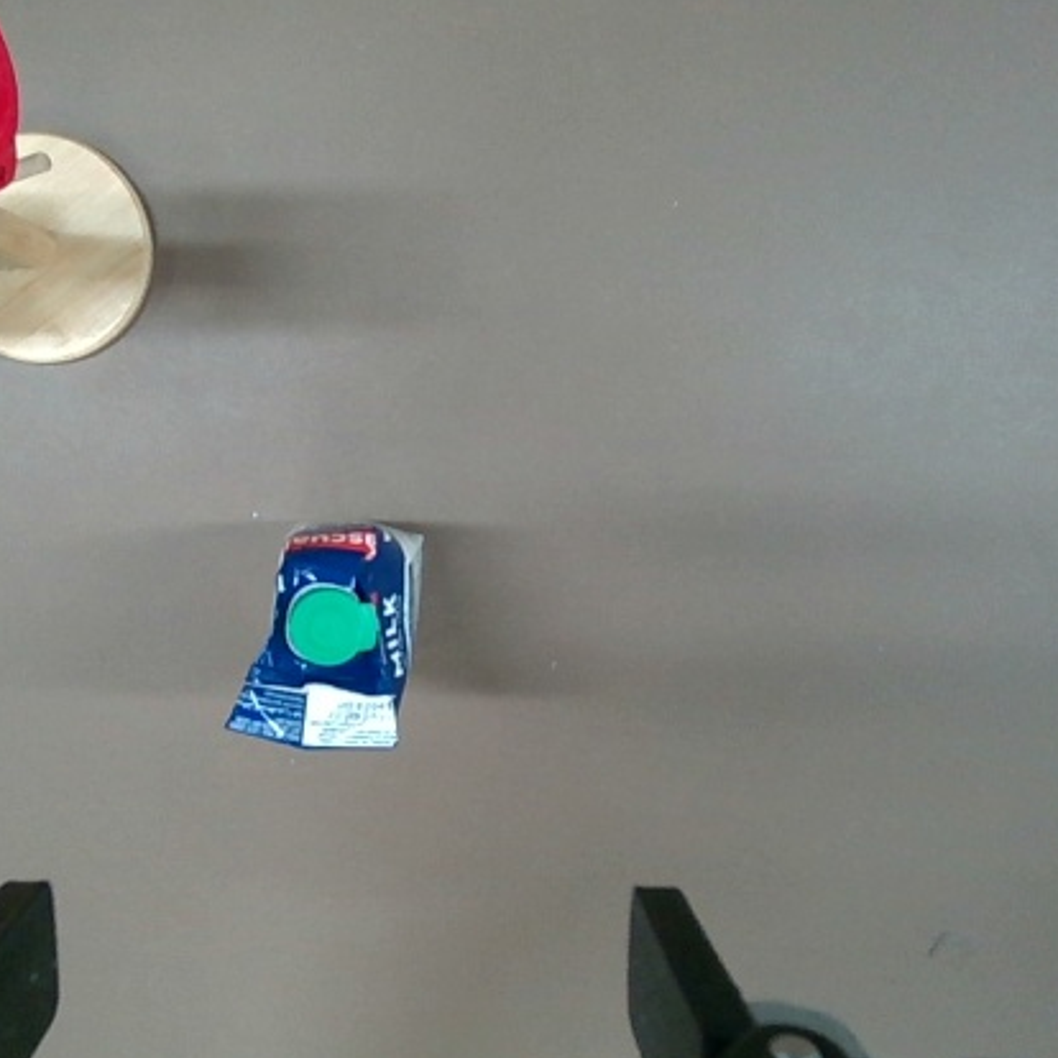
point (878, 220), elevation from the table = 0 inches
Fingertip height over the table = 17 inches
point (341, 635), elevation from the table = 8 inches
